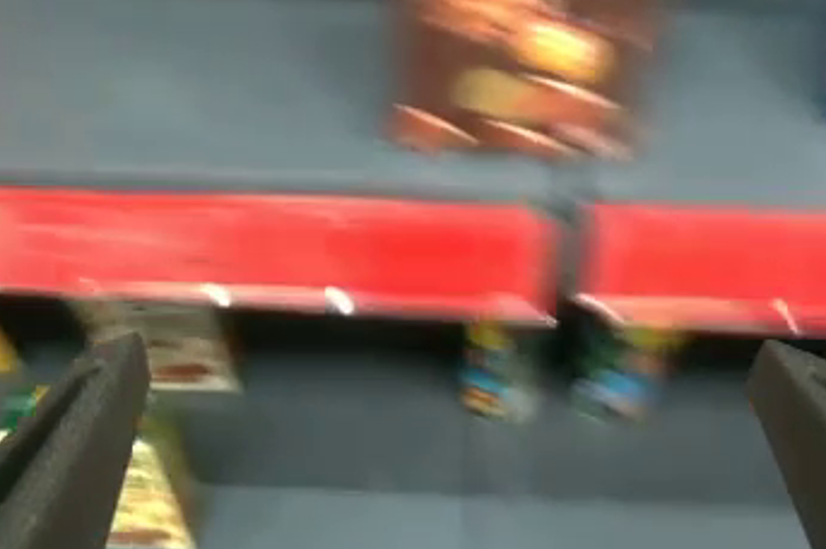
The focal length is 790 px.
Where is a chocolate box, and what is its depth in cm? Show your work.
Pixel: (528, 25)
Endpoints: (400, 55), (646, 55)
Size in the image = 646 - 400 = 246 px
Actual size ≈ 8.8 cm
Depth = focal length · actual size / size in the image = 790 · 8.8 / 246 = 28.3 cm
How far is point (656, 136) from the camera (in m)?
0.320
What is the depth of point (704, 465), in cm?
65.9
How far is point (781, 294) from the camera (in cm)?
31.7
